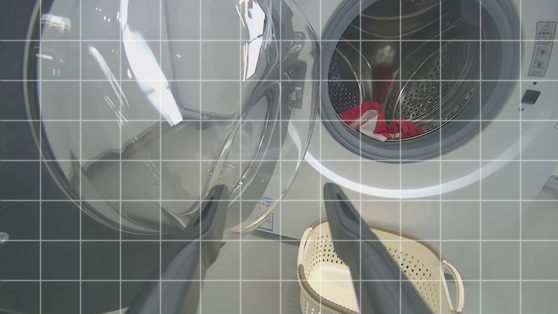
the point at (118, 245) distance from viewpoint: 183 mm
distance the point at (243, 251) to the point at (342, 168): 315 mm
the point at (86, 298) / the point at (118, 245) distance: 40 mm
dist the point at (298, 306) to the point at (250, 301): 96 mm
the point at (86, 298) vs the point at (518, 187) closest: the point at (86, 298)
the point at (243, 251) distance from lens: 600 mm
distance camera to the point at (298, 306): 499 mm
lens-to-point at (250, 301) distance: 496 mm
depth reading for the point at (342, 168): 506 mm
